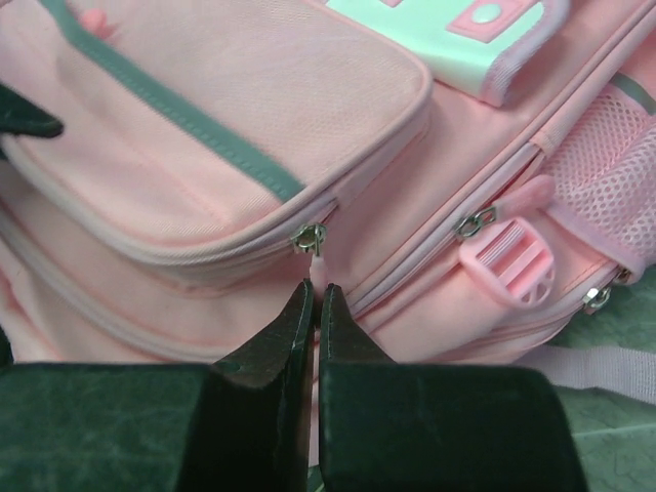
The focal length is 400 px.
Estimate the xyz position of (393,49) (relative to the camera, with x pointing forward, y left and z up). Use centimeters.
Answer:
(16.8, -2.4, 8.1)

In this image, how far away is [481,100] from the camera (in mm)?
183

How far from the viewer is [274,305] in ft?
0.492

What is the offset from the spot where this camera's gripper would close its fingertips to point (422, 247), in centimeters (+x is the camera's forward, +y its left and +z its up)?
(0.3, -3.8, 1.7)

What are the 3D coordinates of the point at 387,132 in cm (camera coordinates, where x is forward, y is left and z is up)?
(14.2, -1.8, 3.9)

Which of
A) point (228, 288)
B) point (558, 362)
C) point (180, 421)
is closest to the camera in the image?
point (180, 421)

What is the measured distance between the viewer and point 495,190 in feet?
0.529

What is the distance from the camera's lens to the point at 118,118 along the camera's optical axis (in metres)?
0.159

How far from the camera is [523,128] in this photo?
0.173m

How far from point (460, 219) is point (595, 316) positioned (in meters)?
0.126

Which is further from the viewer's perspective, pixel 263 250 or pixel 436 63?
pixel 436 63

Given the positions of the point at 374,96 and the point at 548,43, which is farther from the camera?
the point at 548,43

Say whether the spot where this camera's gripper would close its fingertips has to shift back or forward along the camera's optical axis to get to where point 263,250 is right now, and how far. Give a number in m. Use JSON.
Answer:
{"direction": "back", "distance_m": 0.020}

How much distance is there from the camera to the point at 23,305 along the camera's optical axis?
18.2 centimetres

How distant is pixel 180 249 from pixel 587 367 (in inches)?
8.51

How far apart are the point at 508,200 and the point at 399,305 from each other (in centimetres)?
6.1

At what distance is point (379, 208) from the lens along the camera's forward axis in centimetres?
15.2

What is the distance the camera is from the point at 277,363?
0.254ft

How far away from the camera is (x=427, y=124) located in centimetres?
16.5

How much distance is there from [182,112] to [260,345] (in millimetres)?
109

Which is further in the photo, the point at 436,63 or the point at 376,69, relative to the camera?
the point at 436,63

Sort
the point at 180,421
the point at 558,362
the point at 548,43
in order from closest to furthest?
the point at 180,421, the point at 548,43, the point at 558,362

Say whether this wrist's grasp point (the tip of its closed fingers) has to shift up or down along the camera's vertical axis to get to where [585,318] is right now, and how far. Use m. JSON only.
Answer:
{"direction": "down", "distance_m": 0.023}

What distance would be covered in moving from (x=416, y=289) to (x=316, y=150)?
0.066m

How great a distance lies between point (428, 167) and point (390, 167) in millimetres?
17

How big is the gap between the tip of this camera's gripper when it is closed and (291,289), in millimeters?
11

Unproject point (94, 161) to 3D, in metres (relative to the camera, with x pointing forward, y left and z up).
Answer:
(0.150, 0.090, 0.031)
